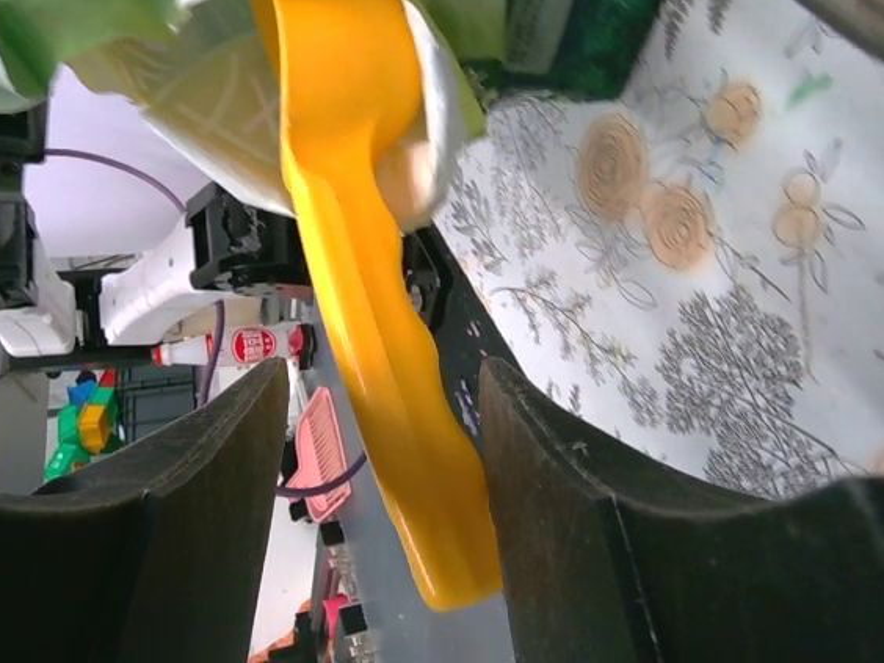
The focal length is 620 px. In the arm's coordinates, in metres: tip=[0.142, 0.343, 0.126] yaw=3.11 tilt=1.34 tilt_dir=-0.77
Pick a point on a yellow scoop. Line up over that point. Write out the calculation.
Yellow scoop: at (358, 224)
Going straight down, the gripper lands at: (383, 372)
Error right in the picture ≈ -0.013 m
Error up in the picture ≈ 0.035 m
Picture right, in the arm's axes = (cos(yaw), sin(yaw)) = (cos(3.11), sin(3.11)) = (-1.000, 0.032)
Picture up, in the arm's axes = (-sin(yaw), cos(yaw)) = (-0.032, -1.000)
Move = error right * picture right + error up * picture up = -0.013 * (-1.000, 0.032) + 0.035 * (-0.032, -1.000) = (0.012, -0.035) m
Goal = tip + move = (0.142, 0.343) + (0.012, -0.035) = (0.154, 0.308) m
Distance to move = sqrt(0.012^2 + (-0.035)^2) = 0.037 m
Lined up before the move (within 0.02 m)? 0.037 >= 0.02, so no
